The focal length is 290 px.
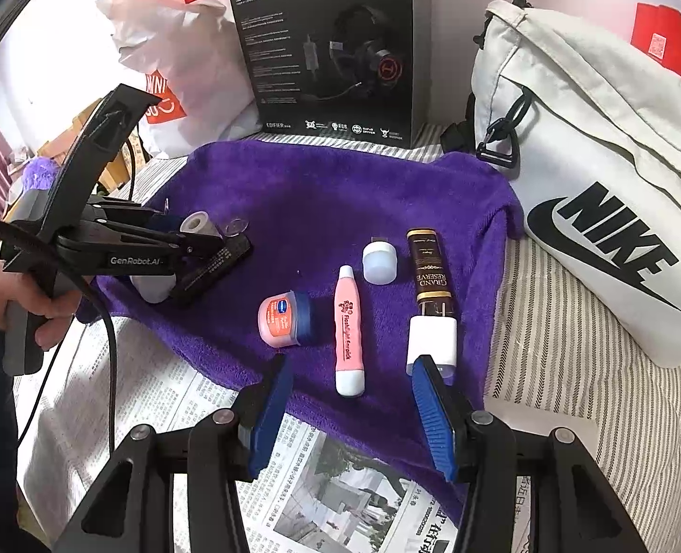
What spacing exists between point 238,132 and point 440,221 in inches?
12.35

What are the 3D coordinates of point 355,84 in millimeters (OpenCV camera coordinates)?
(14, -209, 266)

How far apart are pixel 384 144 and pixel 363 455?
1.035 ft

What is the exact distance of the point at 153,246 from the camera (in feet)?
0.48

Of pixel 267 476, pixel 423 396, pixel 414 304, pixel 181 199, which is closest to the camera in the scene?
pixel 423 396

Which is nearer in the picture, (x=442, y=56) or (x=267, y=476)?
(x=267, y=476)

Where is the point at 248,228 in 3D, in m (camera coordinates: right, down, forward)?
(-0.083, -0.044, 0.252)

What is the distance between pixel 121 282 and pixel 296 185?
189 millimetres

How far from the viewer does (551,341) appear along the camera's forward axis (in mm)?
164

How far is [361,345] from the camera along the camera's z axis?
169 mm

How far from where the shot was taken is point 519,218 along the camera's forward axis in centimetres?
19.5

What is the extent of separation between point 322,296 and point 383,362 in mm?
63

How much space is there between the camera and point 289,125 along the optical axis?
347 mm

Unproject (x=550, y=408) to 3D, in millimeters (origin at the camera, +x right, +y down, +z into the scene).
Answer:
(135, 84, 137)

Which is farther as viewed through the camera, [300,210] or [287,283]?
[300,210]

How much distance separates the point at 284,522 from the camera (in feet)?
0.40

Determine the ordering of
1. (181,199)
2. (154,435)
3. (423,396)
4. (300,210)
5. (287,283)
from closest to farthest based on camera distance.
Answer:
(154,435) → (423,396) → (287,283) → (300,210) → (181,199)

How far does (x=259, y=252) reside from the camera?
234 mm

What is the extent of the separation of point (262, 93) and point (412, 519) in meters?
0.45

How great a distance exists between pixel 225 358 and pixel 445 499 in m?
0.14

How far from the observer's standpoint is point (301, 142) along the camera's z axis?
346 millimetres

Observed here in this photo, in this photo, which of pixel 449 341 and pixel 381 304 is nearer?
pixel 449 341

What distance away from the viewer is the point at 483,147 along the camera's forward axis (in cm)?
17.8
